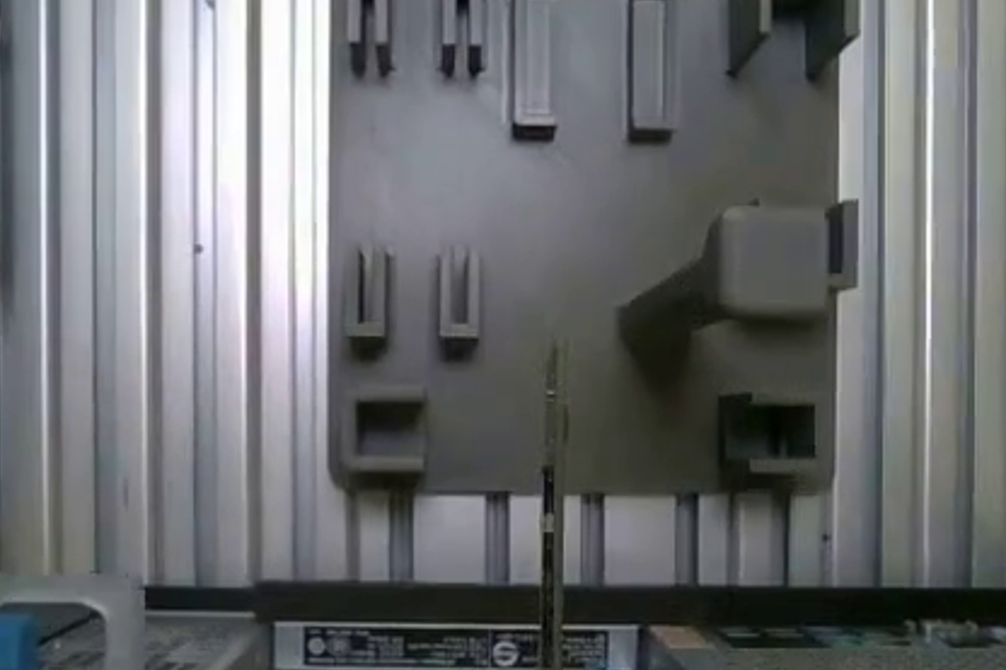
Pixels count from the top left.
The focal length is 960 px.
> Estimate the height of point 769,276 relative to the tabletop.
Its height is 0.146m.
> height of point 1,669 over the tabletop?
It's 0.162m up.
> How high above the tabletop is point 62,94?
It's 0.000m up.
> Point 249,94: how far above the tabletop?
It's 0.000m up.
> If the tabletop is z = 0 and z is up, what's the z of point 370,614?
It's 0.016m up.
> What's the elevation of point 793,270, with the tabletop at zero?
It's 0.146m up.
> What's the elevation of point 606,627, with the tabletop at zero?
It's 0.017m up.
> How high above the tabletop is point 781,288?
It's 0.146m up.
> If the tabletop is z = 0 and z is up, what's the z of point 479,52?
It's 0.017m up.
